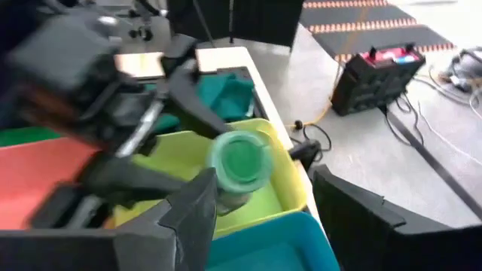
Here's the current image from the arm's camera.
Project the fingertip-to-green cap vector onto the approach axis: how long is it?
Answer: 5.9 cm.
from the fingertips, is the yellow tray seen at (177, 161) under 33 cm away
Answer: yes
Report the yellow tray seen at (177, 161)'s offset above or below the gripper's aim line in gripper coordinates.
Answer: Down 8.6 cm.
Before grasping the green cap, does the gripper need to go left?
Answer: yes
